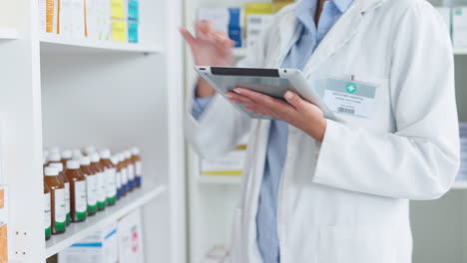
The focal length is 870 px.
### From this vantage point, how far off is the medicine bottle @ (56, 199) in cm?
149 centimetres

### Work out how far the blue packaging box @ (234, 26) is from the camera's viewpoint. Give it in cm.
218 centimetres

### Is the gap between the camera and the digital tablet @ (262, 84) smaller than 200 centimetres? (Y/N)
Y

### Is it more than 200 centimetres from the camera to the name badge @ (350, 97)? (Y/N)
N

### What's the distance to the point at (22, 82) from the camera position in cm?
133 centimetres

